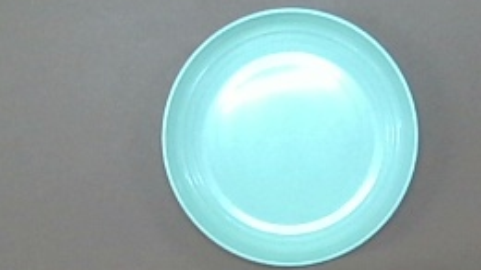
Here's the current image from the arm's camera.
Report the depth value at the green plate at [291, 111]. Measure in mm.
around 567 millimeters
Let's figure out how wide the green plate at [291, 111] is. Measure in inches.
around 7.7 inches
